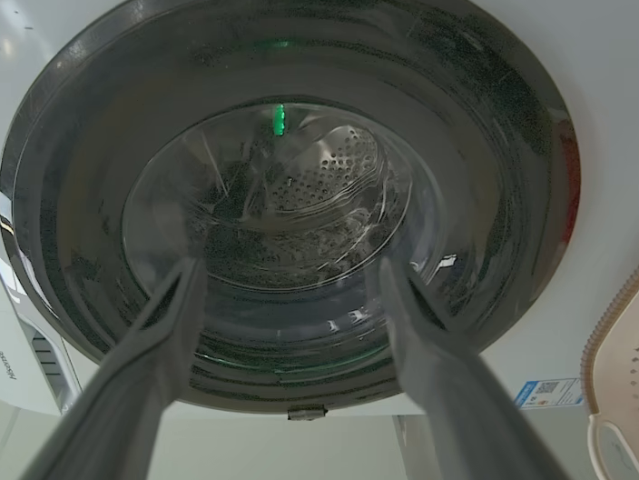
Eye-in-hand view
What depth would a depth sensor at the camera report for point (242, 345)? Answer in a sentence.
The photo places point (242, 345) at a depth of 52.6cm.
What's the camera depth reading for point (152, 263)? Answer in a sentence.
The camera sees point (152, 263) at a depth of 43.3cm.
What's the depth of point (620, 254) in this frame? Answer in a sentence.
The photo places point (620, 254) at a depth of 49.6cm.
Say the depth of point (614, 266). Answer in a sentence.
The z-distance from the camera to point (614, 266) is 50.7cm.
